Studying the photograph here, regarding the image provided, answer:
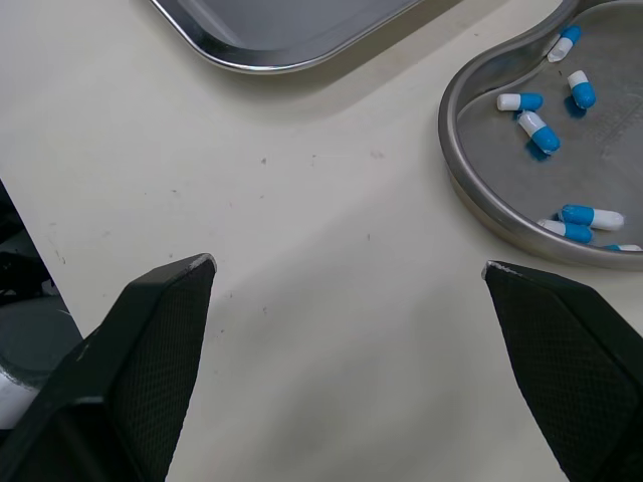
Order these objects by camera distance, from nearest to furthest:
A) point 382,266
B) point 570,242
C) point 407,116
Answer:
point 570,242 < point 382,266 < point 407,116

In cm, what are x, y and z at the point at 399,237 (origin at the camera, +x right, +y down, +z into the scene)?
(3.1, -0.3, 15.7)

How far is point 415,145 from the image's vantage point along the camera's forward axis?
172mm

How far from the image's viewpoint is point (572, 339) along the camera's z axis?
0.222 feet

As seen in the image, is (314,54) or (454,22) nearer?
(314,54)

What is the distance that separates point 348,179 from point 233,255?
58 millimetres

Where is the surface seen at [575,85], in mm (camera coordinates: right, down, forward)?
(112, -70, 170)

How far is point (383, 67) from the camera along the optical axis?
0.188 metres

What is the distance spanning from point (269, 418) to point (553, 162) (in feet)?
0.502

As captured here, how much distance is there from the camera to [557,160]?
0.165m

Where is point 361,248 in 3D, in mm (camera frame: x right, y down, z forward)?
(16, 2, 157)

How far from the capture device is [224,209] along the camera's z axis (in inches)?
6.57

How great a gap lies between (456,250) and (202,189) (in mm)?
110

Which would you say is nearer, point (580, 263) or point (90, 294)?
point (580, 263)

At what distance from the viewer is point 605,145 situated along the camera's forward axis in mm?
169

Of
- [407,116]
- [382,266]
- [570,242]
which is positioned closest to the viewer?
[570,242]

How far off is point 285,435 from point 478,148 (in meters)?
0.134

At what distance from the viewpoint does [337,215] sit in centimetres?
16.3

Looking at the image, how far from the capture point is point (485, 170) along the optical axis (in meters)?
0.160

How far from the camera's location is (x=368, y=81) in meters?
0.185

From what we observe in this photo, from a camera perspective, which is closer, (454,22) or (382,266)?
(382,266)

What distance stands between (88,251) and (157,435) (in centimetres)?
12.5

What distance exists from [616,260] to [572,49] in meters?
0.112
